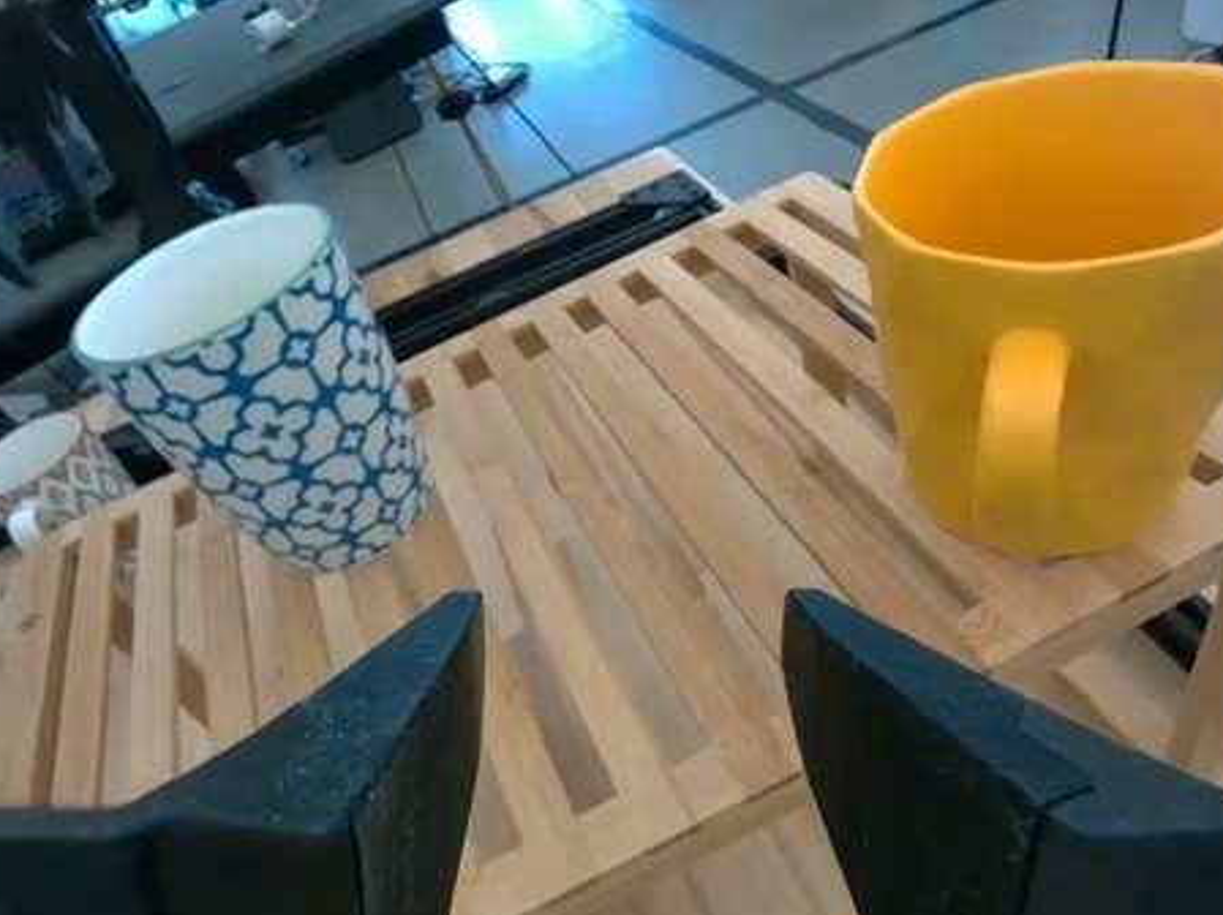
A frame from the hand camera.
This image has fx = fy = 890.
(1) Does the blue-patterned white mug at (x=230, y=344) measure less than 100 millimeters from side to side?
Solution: Yes.
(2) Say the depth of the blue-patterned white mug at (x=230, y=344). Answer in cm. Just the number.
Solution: 23.8
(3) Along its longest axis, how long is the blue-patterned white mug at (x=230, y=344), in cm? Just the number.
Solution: 12.3
